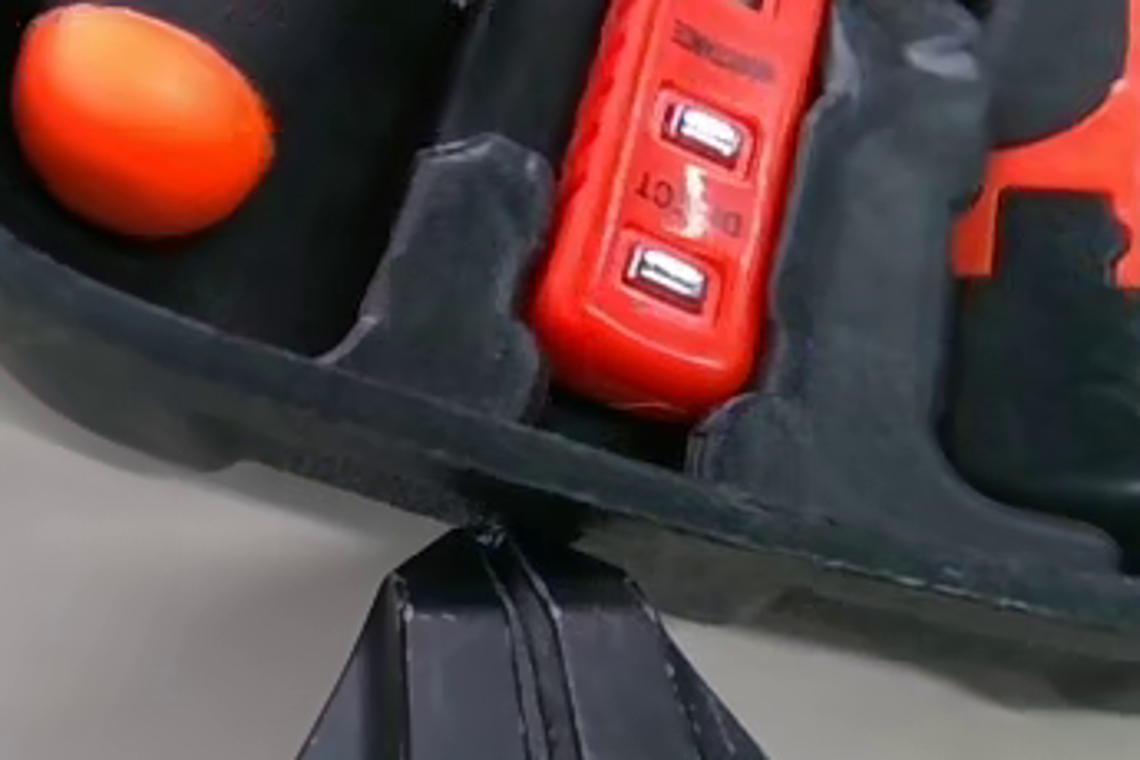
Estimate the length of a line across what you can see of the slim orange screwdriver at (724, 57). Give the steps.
Real size ≈ 1.8 cm
Edge pixels: (601, 33), (812, 75)
Size in pixels = √((812 - 601)² + (75 - 33)²) = 215 px
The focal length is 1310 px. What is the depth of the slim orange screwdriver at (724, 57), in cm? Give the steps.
Depth = focal length · real size / size in pixels = 1310 · 1.8 / 215 = 11.0 cm
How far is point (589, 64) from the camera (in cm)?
11.2
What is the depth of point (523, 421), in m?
0.096
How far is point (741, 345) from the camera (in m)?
0.103
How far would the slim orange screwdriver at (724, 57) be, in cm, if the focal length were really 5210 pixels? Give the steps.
Depth = focal length · real size / size in pixels = 5210 · 1.8 / 215 = 43.6 cm
